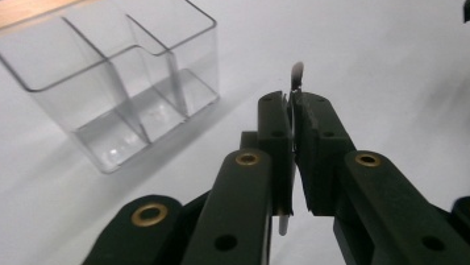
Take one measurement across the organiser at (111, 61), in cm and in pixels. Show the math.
Physical size ≈ 12.8 cm
Opposite edges: (45, 109), (196, 7)
Apparent size = √((196 − 45)² + (109 − 7)²) = 182 px
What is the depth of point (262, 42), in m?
0.34
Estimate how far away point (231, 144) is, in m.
0.26
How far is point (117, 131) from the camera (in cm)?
21.1
